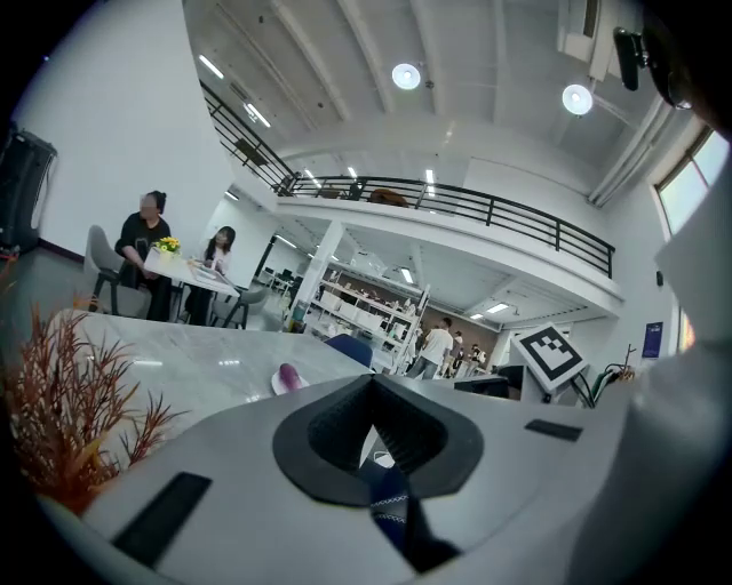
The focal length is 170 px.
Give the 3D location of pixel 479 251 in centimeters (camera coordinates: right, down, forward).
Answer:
(167.0, -59.8, 233.3)

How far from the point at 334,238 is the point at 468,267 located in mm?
3040

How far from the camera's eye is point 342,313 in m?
2.95

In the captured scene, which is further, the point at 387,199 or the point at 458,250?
the point at 387,199

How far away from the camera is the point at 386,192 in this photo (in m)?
3.57

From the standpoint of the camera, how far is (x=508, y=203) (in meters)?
2.46

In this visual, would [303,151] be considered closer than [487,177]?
No

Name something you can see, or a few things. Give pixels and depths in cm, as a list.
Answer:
- eggplant [288, 376]: 48.7 cm

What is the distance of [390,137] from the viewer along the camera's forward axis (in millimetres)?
3797

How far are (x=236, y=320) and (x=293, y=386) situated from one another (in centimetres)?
149.0

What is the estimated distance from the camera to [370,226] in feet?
10.20

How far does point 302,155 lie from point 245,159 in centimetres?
274.3

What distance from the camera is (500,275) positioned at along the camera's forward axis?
10.682ft

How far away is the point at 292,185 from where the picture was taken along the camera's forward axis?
477.2cm

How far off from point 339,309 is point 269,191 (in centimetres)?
395.2

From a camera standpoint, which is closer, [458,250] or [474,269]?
[458,250]

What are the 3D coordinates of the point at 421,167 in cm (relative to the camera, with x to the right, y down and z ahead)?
(178.2, -424.4, 505.2)

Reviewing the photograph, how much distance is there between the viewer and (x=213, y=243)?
166.1 centimetres
